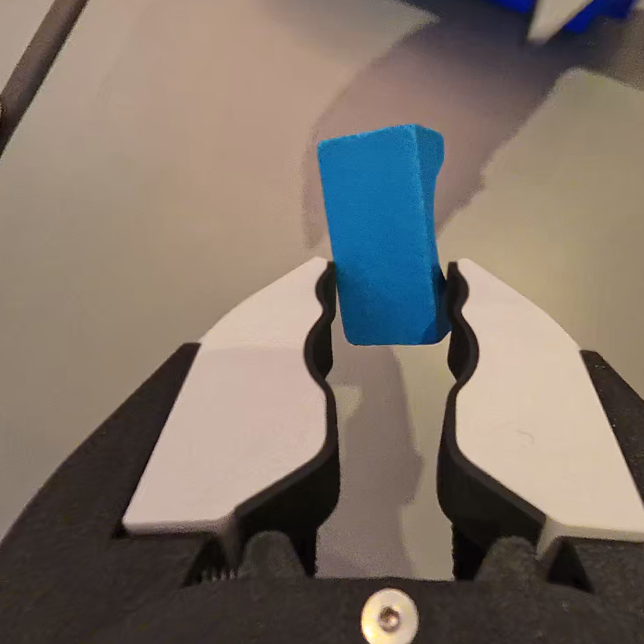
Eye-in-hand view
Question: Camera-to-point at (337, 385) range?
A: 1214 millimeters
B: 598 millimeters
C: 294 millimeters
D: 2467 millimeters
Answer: C

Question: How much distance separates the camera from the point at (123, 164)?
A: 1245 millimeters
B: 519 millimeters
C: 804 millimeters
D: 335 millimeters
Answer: D

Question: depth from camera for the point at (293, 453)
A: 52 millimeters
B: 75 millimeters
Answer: B

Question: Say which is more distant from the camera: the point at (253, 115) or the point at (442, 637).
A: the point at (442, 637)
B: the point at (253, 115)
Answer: B

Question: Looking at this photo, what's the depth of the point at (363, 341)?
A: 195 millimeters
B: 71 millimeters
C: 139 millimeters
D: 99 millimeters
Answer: C

